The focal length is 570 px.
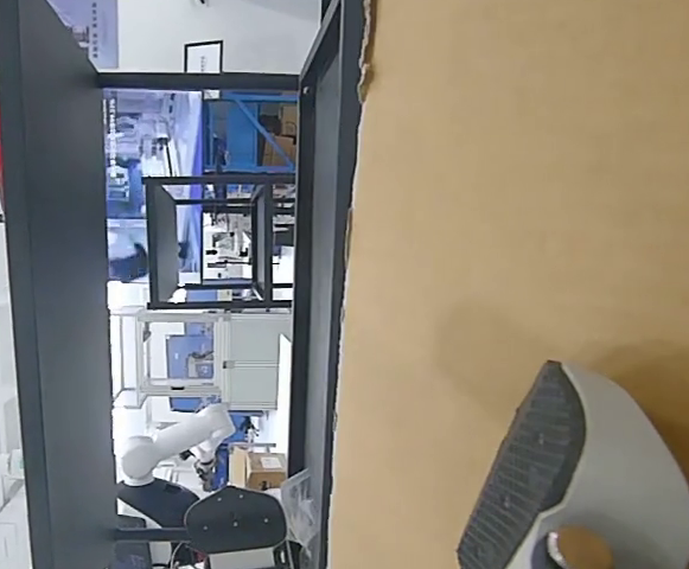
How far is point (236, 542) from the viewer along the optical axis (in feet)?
1.033

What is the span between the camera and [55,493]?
59.0cm

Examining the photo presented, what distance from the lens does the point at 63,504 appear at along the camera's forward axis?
61.3 cm

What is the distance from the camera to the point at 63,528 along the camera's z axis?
61.0cm

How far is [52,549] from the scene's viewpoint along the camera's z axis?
583 mm
